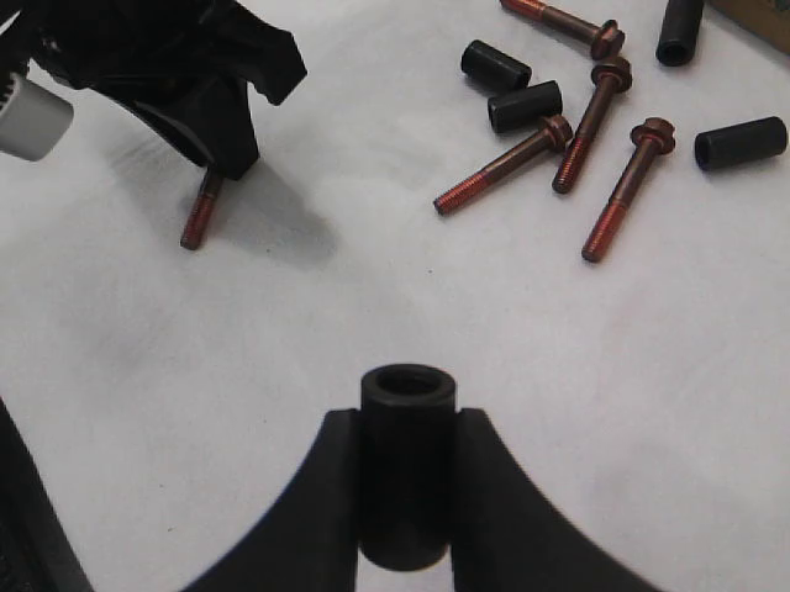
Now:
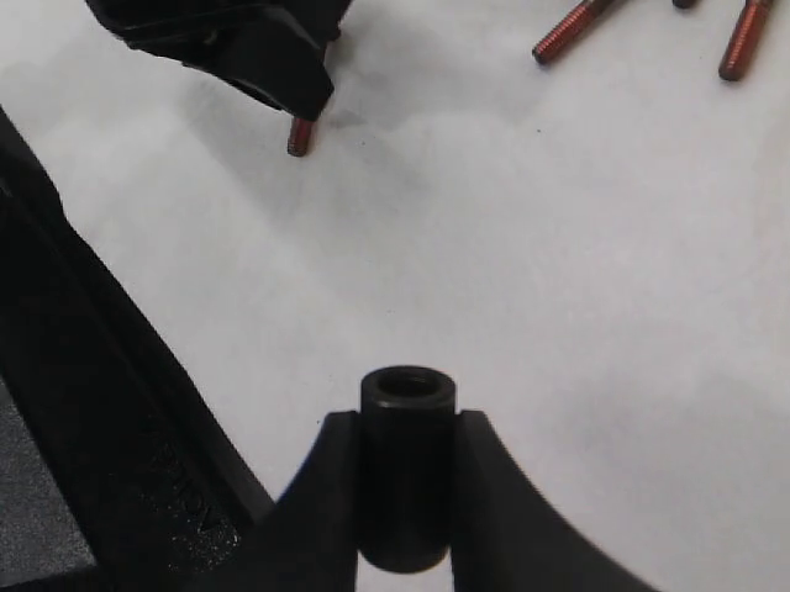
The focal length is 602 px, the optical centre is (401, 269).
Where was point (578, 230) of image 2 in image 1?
[453, 368]
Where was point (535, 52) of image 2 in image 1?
[435, 203]
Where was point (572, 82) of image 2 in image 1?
[464, 234]
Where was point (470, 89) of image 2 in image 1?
[375, 221]
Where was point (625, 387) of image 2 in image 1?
hidden
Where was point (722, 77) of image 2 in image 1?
[584, 257]
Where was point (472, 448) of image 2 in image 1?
on the gripper
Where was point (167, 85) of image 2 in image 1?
[71, 152]
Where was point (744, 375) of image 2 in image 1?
[579, 525]
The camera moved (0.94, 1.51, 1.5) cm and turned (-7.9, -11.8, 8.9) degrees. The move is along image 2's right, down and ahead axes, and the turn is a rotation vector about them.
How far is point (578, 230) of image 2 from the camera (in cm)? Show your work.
Match in image 1: (453, 368)
Lens distortion: small
Corrected for the turn = (453, 368) rotated by (7.9, 11.8, -8.9) degrees = (589, 267)
Disparity in y = 267 - 230 = 37 px
Pixels from centre = 267 - 269 = -2 px
Depth = (focal length · move down - pixels from centre · move ahead) / disparity = (602 · 1.51 - (-2) · 1.5) / 37 = (909.02 - (-3)) / 37 = 912.02 / 37 = 24.6 cm
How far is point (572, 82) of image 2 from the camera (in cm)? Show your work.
Match in image 1: (464, 234)
Lens distortion: small
Corrected for the turn = (464, 234) rotated by (7.9, 11.8, -8.9) degrees = (583, 126)
Disparity in y = 126 - 82 = 44 px
Pixels from centre = 126 - 269 = -143 px
Depth = (focal length · move down - pixels from centre · move ahead) / disparity = (602 · 1.51 - (-143) · 1.5) / 44 = (909.02 - (-214.5)) / 44 = 1123.52 / 44 = 25.5 cm
